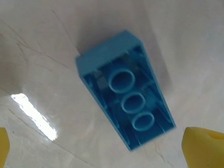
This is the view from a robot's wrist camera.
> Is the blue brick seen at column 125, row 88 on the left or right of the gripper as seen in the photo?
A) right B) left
A) right
